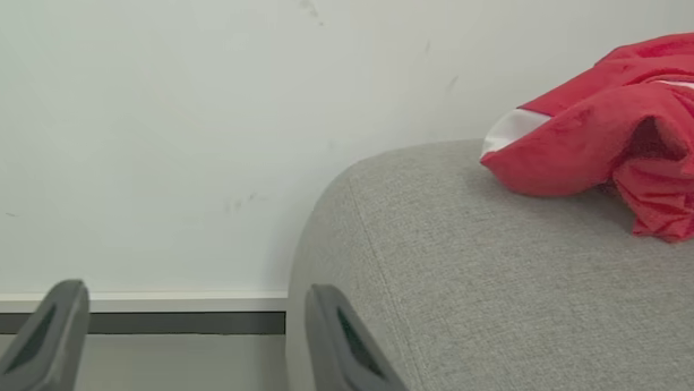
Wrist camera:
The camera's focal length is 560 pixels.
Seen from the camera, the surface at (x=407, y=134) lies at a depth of 658 mm.
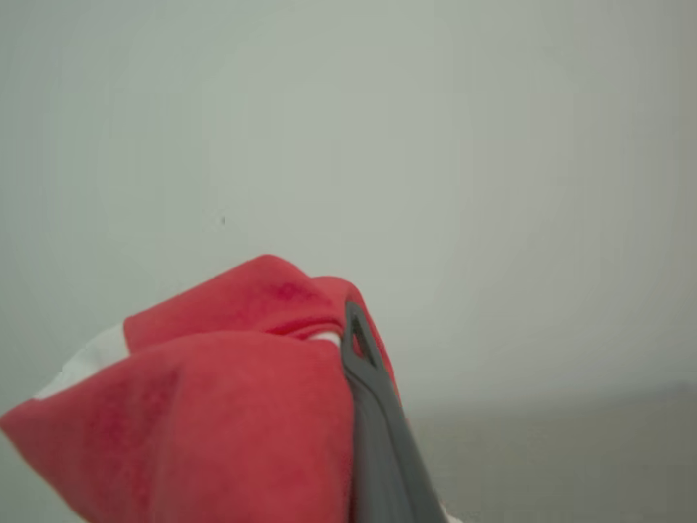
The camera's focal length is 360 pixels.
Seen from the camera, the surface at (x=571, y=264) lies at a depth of 556 mm.
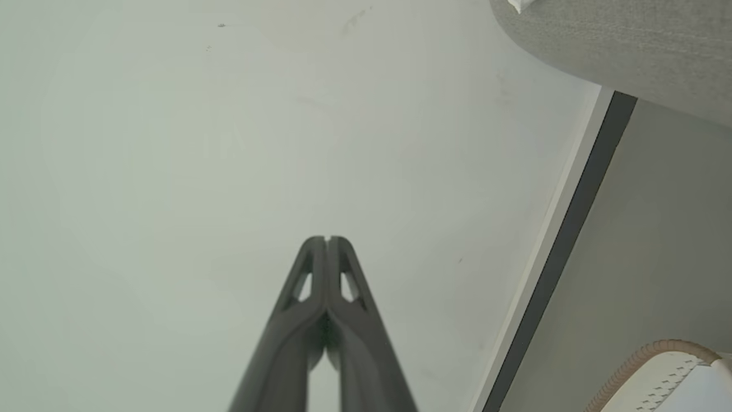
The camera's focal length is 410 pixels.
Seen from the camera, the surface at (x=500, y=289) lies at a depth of 738 mm.
